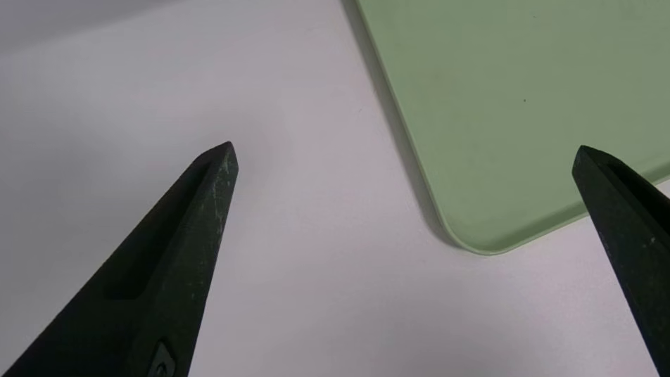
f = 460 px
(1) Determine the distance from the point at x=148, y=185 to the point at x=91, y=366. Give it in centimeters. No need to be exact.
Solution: 23 cm
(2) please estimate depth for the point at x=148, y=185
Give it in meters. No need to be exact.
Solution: 0.28 m
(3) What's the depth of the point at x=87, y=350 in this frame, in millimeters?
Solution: 68 mm
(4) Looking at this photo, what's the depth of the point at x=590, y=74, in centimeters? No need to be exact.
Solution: 30 cm
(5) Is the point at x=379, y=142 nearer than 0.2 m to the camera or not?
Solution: no
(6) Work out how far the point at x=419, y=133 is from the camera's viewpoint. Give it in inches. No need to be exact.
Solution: 12 in
